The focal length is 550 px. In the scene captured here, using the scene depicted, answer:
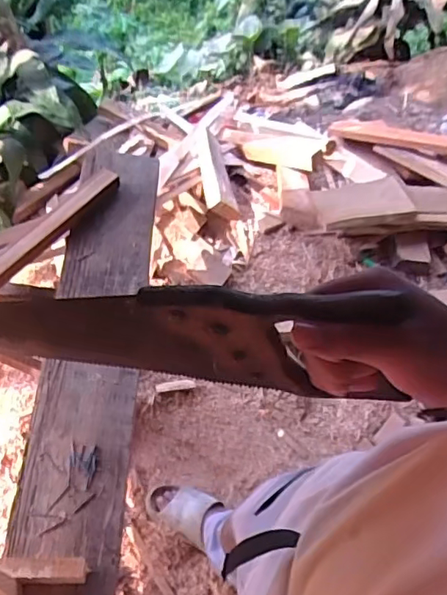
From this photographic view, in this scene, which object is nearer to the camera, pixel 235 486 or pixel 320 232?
pixel 235 486

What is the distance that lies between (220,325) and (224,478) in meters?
1.15

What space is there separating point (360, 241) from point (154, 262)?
2.283 ft

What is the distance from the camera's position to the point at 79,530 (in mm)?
697

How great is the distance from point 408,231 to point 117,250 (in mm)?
1192

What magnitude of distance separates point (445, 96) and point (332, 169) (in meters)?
0.67

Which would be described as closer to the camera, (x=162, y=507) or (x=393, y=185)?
(x=162, y=507)

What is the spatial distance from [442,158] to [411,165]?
4.06 inches

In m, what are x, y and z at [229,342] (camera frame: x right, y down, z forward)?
(0.003, 0.032, 0.383)

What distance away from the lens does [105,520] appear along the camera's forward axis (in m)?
0.71

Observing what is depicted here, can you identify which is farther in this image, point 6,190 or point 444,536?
point 6,190

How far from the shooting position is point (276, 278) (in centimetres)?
182.3

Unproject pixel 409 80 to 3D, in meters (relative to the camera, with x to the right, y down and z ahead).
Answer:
(0.811, -0.957, 2.620)

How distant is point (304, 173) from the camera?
2.15m

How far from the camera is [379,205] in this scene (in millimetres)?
1885

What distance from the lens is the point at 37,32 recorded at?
6.076 ft

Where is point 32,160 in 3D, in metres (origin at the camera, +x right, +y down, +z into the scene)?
(-0.593, -0.422, 1.677)

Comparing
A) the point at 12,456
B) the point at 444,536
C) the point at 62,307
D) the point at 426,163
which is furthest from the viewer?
the point at 426,163

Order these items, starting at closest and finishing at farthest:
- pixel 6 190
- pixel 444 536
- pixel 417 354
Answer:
pixel 444 536, pixel 417 354, pixel 6 190

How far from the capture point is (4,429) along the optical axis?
1232 mm

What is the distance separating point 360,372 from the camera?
374mm

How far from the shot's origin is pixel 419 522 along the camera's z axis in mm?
301

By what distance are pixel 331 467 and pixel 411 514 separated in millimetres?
318
